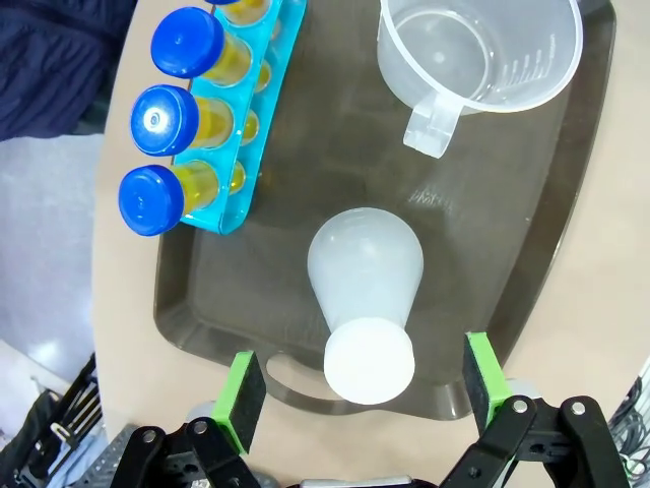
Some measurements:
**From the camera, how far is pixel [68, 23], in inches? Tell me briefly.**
Judging by eye, pixel [68, 23] is 10.3 inches from the camera.

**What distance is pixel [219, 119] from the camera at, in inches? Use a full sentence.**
Seen from the camera, pixel [219, 119] lies at a depth of 7.3 inches.

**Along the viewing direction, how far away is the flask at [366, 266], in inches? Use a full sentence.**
Judging by eye, the flask at [366, 266] is 7.7 inches from the camera.

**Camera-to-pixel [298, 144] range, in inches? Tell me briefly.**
The distance between the lens and pixel [298, 144] is 10.1 inches.

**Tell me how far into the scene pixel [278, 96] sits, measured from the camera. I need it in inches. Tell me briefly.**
The distance from the camera to pixel [278, 96] is 9.5 inches.

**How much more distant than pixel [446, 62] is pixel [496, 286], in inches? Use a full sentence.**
Taking pixel [446, 62] as the reference, pixel [496, 286] is farther away by 1.8 inches.

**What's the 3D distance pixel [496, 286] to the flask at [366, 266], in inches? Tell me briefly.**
From pixel [496, 286] to the flask at [366, 266] it is 5.6 inches.

